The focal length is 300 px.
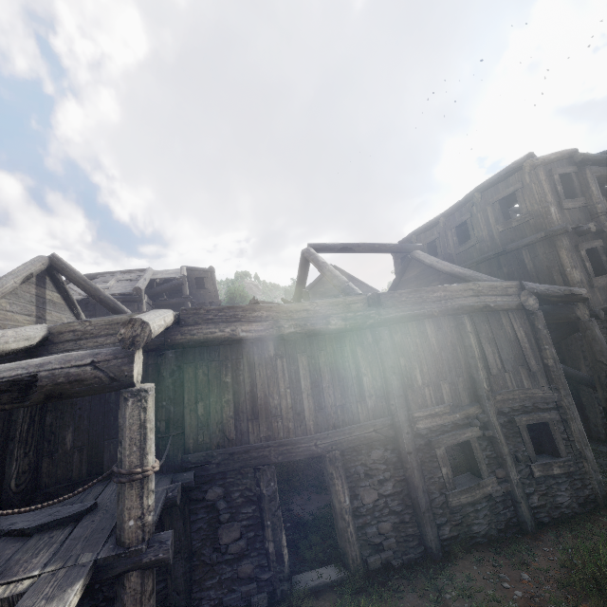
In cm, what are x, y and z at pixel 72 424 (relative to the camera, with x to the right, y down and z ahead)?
(-418, 219, 549)

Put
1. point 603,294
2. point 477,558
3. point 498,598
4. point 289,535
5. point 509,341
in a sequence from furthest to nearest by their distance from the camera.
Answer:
point 603,294, point 509,341, point 289,535, point 477,558, point 498,598

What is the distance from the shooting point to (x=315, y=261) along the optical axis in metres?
11.0

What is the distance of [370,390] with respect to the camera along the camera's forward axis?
22.7 feet

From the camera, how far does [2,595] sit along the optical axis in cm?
303

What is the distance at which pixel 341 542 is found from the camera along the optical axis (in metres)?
6.12

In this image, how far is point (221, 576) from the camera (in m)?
5.49

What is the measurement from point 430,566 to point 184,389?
606 cm

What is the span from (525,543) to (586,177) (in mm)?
11952

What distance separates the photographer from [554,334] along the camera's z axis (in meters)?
10.4

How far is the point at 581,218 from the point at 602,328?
16.8ft

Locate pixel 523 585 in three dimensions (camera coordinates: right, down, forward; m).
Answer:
(3.96, 5.09, 5.48)

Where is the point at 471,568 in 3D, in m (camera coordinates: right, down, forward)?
(3.33, 5.24, 6.00)

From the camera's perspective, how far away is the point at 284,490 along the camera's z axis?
9.48 metres

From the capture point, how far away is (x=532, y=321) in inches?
329

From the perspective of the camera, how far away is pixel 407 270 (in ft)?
45.2

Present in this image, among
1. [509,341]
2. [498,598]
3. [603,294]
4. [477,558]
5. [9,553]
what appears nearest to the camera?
[9,553]

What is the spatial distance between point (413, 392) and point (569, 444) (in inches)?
180

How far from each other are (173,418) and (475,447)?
6784mm

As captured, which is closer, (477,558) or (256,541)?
(256,541)

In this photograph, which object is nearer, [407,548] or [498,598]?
[498,598]

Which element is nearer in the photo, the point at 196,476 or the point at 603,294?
the point at 196,476

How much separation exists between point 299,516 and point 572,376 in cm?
983
